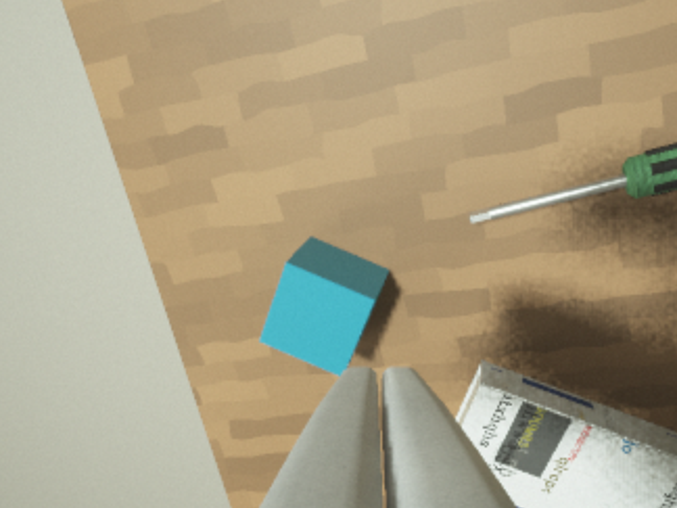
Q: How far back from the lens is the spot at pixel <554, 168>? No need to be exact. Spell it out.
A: thirty-one centimetres
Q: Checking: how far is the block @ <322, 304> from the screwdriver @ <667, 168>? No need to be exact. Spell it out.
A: seventeen centimetres
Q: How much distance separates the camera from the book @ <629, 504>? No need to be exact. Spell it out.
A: thirty-two centimetres
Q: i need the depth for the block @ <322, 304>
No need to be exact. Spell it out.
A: thirty-one centimetres
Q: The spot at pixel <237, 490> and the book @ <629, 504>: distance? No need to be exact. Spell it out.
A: twenty-four centimetres
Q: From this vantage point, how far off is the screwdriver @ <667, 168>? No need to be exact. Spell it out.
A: twenty-eight centimetres
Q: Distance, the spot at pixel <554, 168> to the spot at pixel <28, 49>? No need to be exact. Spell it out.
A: one hundred nineteen centimetres
